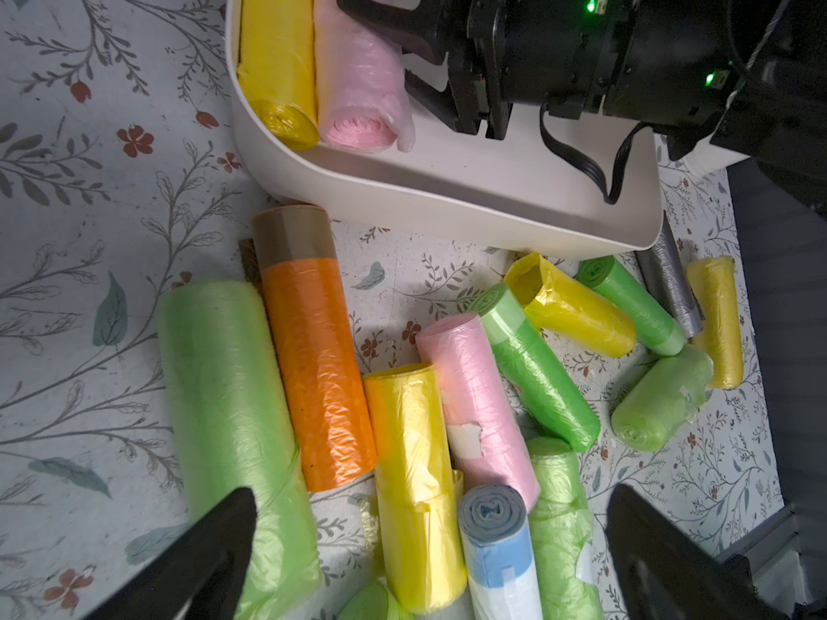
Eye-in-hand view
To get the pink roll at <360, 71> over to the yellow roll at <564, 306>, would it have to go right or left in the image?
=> Right.
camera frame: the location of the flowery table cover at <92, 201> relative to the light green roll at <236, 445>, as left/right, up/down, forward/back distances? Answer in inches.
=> Left 3.4 inches, then up 4.3 inches, then forward 0.8 inches.
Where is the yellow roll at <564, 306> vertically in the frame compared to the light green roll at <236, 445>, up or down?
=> Up.
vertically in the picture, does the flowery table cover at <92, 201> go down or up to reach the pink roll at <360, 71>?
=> Up.
